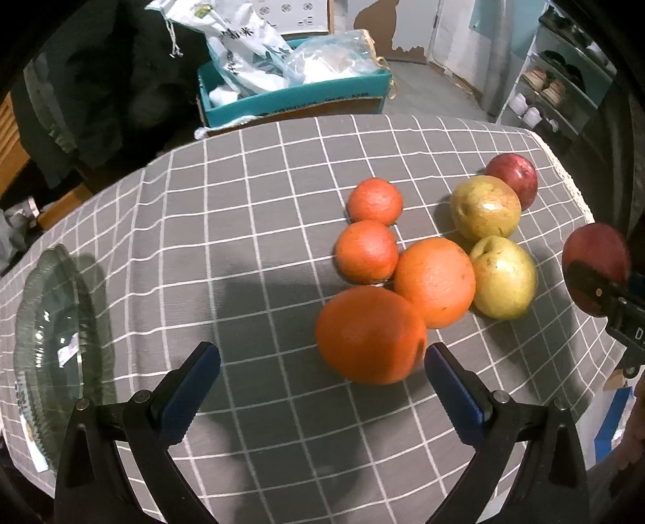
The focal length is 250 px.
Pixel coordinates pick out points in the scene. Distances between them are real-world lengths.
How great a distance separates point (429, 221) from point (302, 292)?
0.14 meters

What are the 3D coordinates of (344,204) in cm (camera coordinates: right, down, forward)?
(2.1, -6.0, 21.6)

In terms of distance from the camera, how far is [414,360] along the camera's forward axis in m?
0.12

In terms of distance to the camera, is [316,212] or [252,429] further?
[316,212]

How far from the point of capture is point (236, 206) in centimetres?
20.6

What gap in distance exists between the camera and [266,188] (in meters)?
0.21

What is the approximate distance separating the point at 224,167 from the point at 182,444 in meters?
0.24

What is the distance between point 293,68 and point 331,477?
1.844 feet

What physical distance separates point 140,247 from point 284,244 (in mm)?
132

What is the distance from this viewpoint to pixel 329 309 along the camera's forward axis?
0.13m

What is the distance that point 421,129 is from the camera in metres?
0.24

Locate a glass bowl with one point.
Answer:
(44, 335)

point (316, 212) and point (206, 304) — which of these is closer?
point (206, 304)

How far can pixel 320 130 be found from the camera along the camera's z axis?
0.752 feet

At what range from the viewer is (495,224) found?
15.8 centimetres

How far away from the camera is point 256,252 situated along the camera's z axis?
0.19m

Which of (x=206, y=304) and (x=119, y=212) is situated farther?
(x=119, y=212)

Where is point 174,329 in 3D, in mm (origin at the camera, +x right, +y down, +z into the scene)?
(-107, 41, 154)

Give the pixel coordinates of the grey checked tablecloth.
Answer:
(250, 226)
